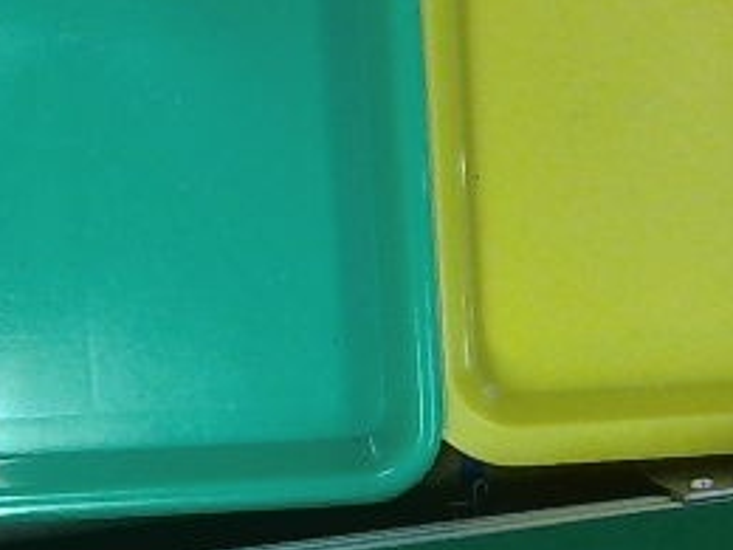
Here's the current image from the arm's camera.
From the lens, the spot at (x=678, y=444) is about 45.1cm away.
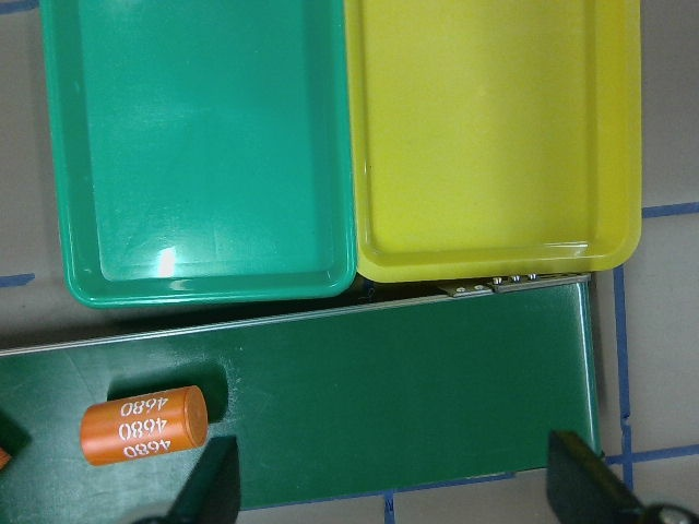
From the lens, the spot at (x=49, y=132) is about 44.7cm away.
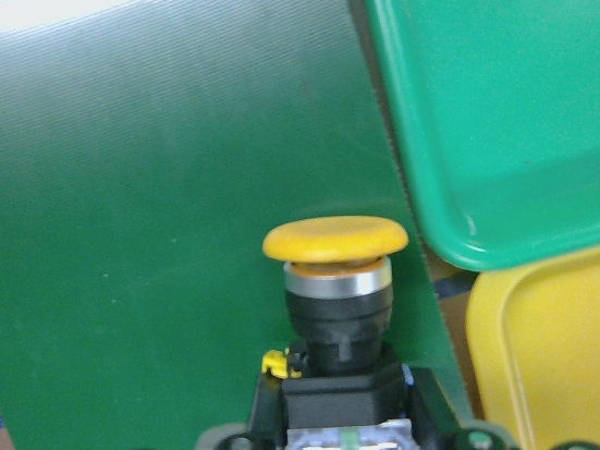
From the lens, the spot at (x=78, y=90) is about 16.6cm away.
